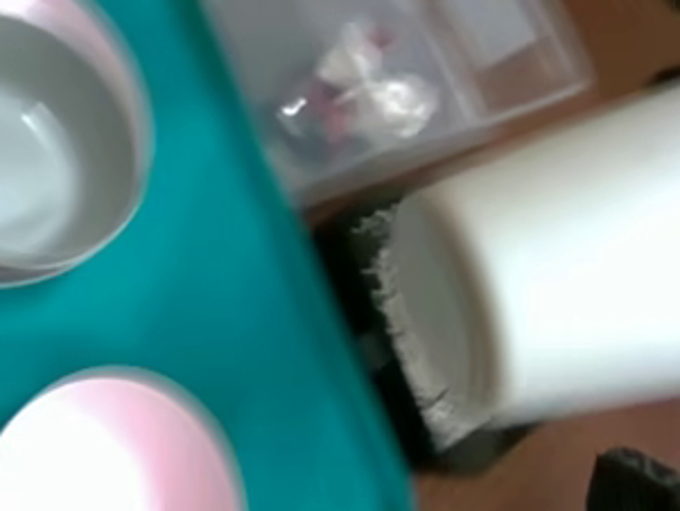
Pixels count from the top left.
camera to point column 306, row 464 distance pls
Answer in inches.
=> Somewhere near 16.5 inches.
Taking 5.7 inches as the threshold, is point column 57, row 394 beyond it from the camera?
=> Yes.
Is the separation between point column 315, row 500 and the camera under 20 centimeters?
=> No.
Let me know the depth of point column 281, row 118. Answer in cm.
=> Looks like 48.3 centimeters.
